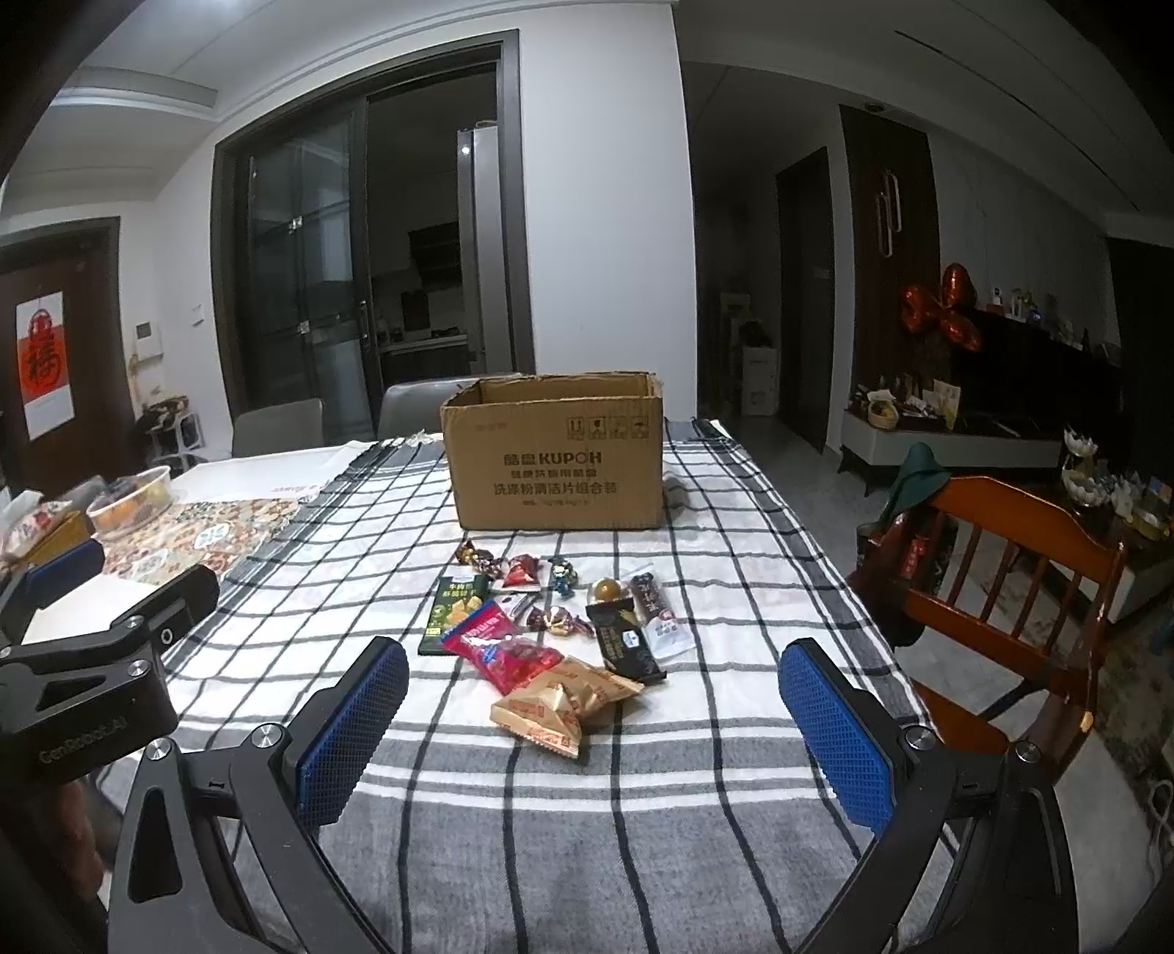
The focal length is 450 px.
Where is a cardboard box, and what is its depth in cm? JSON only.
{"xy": [558, 470], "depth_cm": 47.2}
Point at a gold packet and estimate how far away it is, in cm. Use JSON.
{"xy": [566, 698], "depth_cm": 24.7}
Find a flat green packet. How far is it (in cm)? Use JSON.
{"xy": [452, 610], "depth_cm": 36.0}
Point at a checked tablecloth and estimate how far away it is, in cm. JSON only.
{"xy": [514, 845], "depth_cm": 19.1}
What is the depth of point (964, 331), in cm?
173.4
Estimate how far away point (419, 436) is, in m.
0.91
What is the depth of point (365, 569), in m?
0.45
